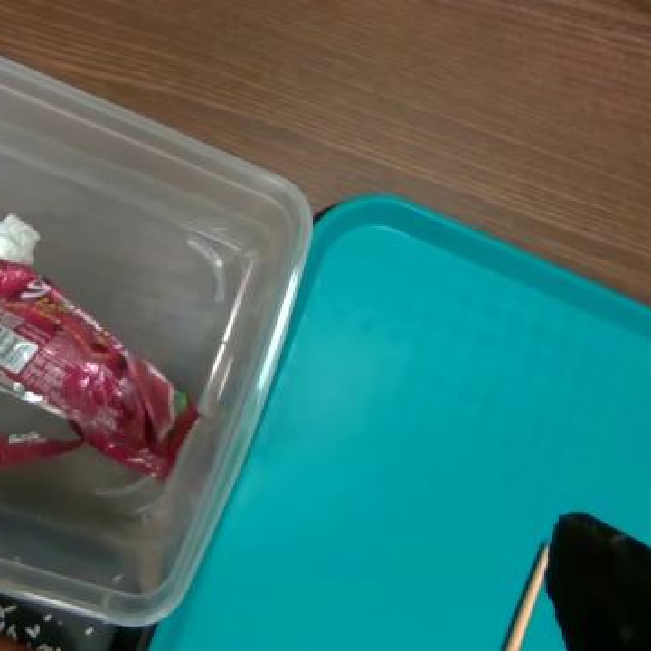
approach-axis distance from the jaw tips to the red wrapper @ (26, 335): 15.2 centimetres.
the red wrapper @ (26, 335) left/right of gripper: Left.
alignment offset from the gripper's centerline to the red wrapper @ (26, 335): Left by 10.4 centimetres; down by 4.1 centimetres.
